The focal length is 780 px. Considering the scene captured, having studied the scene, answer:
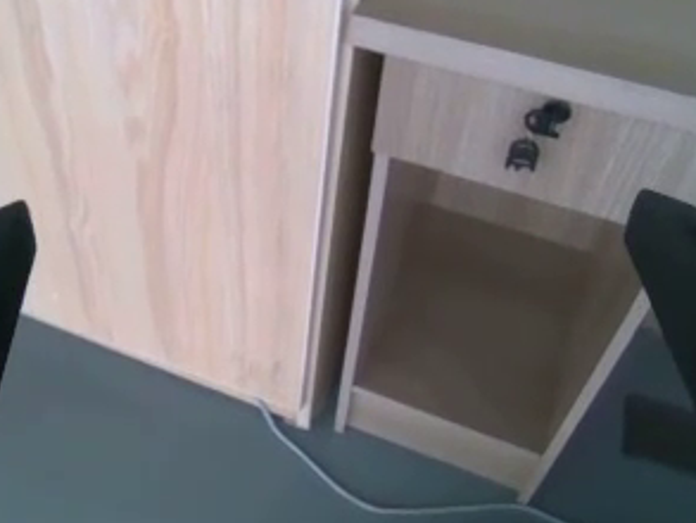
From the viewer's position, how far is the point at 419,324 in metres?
1.02

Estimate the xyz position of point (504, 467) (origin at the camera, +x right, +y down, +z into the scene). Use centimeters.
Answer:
(18.7, 25.1, 98.0)

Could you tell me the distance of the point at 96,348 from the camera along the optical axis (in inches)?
41.24

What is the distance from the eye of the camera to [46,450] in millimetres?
957

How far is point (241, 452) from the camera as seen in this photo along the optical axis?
99.2cm

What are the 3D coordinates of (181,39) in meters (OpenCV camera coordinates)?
(-0.138, -0.183, 0.629)

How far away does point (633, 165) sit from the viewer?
2.005 ft

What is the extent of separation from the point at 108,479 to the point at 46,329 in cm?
24.0

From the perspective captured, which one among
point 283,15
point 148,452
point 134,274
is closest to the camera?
point 283,15

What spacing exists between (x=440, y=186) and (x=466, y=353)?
24.3 cm

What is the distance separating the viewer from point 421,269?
1066 millimetres

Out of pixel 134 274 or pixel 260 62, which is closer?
pixel 260 62

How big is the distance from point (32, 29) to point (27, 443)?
0.55 m

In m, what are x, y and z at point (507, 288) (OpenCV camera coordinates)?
(0.206, 0.037, 1.067)

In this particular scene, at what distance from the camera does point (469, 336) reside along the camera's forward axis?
1018 millimetres

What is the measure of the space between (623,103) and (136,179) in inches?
17.52

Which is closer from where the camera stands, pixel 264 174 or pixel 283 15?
pixel 283 15

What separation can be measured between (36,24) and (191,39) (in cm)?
15.0

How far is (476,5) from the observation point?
23.54 inches

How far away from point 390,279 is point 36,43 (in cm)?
46.3

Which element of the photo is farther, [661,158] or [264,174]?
[264,174]

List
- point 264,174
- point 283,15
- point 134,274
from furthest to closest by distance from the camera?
point 134,274, point 264,174, point 283,15

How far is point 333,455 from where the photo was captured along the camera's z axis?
3.311ft
